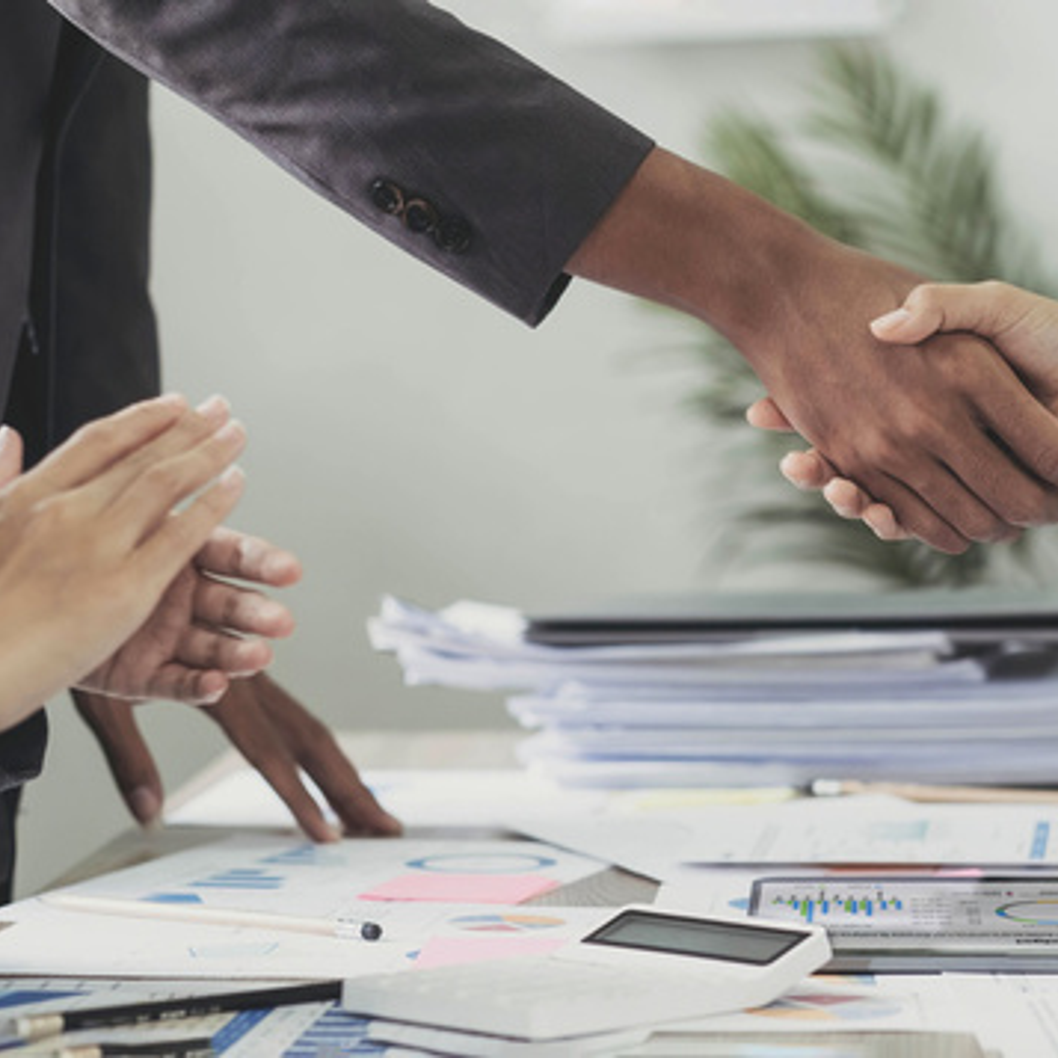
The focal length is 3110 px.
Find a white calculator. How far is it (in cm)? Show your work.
Location: (603, 979)
Edges: (348, 1009), (828, 949)
Span in pixels = sqrt((828 - 348)^2 + (1009 - 949)^2) = 484 px
Physical span ≈ 17.1 cm
Distance from the camera = focal length * physical span / span in pixels = 3110 * 17.1 / 484 = 109.9 cm
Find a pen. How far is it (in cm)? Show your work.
Location: (217, 917)
Edges: (45, 899), (383, 932)
Span in pixels = sqrt((383 - 45)^2 + (932 - 899)^2) = 340 px
Physical span ≈ 13.3 cm
Distance from the camera = focal length * physical span / span in pixels = 3110 * 13.3 / 340 = 121.7 cm
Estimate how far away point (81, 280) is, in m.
1.678
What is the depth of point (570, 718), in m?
1.620
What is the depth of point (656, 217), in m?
1.468
